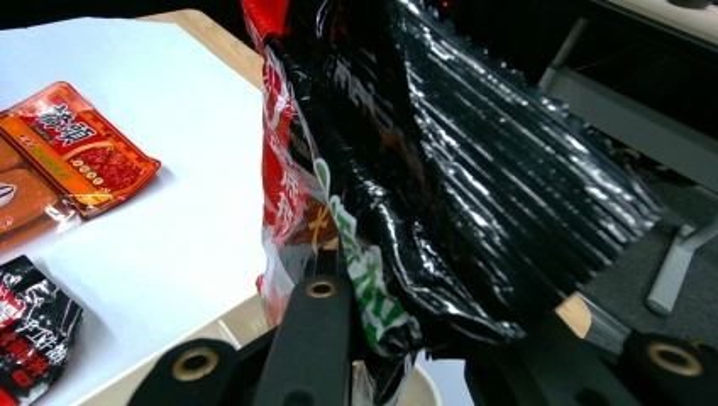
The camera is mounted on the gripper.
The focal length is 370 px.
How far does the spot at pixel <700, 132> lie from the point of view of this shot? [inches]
From the lens, the spot at pixel <700, 132> is about 48.4 in away.
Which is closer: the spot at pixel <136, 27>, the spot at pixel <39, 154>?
Between the spot at pixel <39, 154> and the spot at pixel <136, 27>, the nearer to the camera turns out to be the spot at pixel <39, 154>.
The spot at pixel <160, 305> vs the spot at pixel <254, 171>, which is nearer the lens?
Of the spot at pixel <160, 305> and the spot at pixel <254, 171>, the lower depth value goes to the spot at pixel <160, 305>.
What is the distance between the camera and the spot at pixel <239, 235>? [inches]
Relative to the camera, the spot at pixel <239, 235> sits at a depth of 13.9 in.
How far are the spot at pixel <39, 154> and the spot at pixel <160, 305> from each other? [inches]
The straight-line distance between the spot at pixel <39, 154> and the spot at pixel <160, 305> is 8.3 in.
